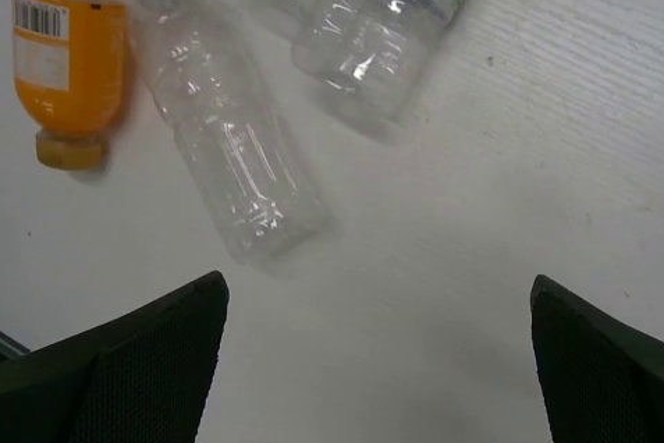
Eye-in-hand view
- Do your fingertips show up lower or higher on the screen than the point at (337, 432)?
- Higher
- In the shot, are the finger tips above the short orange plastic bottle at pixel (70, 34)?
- No
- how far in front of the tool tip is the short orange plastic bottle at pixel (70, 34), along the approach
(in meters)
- Roughly 0.217 meters
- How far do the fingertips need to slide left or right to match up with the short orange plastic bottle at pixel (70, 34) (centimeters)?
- 19.7 centimeters left
